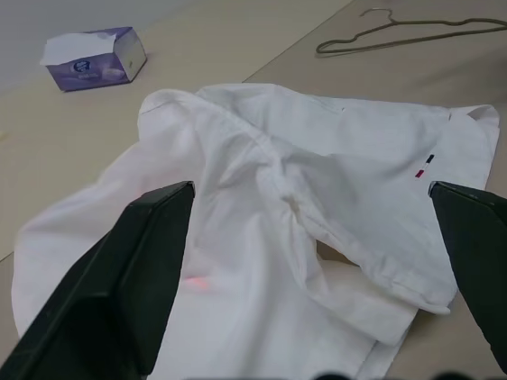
**Question:** Please check if the tissue box's width goes beyond 6 cm. Return a boolean.
**Answer:** True

**Question:** How far does the tissue box extend at its longest?
**Answer:** 14.6 cm

**Question:** Looking at this photo, what's the depth of the tissue box?
**Answer:** 50.2 cm

